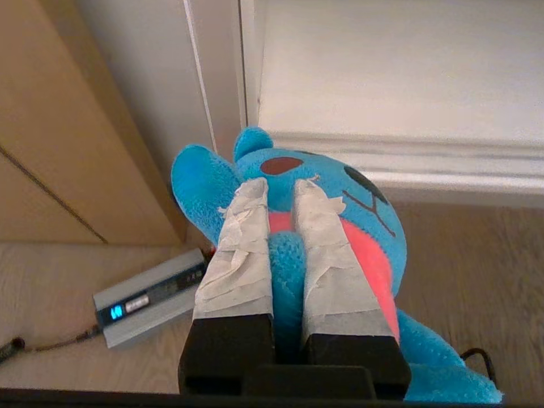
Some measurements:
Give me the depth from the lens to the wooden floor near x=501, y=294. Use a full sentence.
From where the picture was taken, the wooden floor near x=501, y=294 is about 71.4 cm away.
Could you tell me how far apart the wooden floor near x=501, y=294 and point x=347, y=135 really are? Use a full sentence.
distance from the wooden floor near x=501, y=294 to point x=347, y=135 is roughly 41.6 cm
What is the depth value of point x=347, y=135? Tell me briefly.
Looking through the camera, point x=347, y=135 is about 76.9 cm away.
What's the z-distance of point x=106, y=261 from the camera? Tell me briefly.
In camera coordinates, point x=106, y=261 has a depth of 72.0 cm.
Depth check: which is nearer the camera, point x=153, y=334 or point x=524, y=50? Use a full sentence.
In the depth comparison of point x=153, y=334 and point x=524, y=50, the closer one is point x=153, y=334.
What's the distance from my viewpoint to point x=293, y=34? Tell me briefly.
The depth of point x=293, y=34 is 88.8 cm.
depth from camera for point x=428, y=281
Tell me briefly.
Looking through the camera, point x=428, y=281 is about 72.0 cm away.
